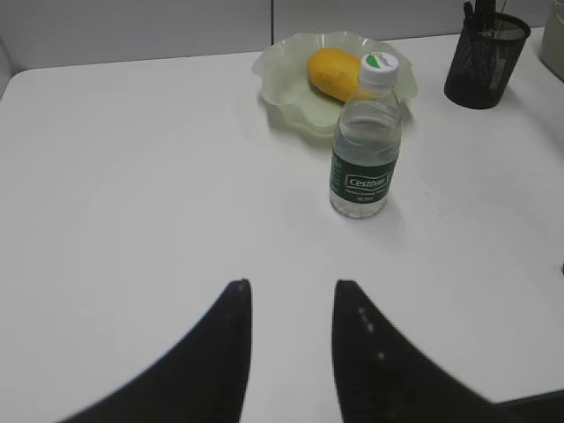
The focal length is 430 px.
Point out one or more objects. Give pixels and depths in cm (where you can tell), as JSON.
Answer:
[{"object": "mango", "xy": [332, 74], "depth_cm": 56.5}, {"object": "water bottle", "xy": [365, 141]}, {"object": "plate", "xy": [282, 98]}]

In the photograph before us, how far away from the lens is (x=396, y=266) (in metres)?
0.414

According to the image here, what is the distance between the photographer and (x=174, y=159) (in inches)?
20.24

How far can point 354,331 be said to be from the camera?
90mm

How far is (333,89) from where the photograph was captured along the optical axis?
572 mm

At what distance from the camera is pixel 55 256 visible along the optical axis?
0.418m

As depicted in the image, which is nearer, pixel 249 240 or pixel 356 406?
pixel 356 406

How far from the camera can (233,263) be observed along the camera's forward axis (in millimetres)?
415

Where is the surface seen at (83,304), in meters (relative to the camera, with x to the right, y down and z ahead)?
(-0.174, 0.096, 0.384)

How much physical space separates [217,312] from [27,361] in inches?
13.08

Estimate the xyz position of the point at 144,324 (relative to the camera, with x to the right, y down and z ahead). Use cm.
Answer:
(-11.7, 11.0, 37.1)

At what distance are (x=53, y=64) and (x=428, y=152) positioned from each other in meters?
0.547

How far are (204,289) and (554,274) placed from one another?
0.326 metres

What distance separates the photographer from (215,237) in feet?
1.427

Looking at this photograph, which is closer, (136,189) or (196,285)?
(196,285)

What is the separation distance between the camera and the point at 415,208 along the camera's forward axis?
1.527 ft

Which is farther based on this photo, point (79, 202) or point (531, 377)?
point (79, 202)

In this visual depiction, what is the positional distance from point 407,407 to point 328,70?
1.776 ft
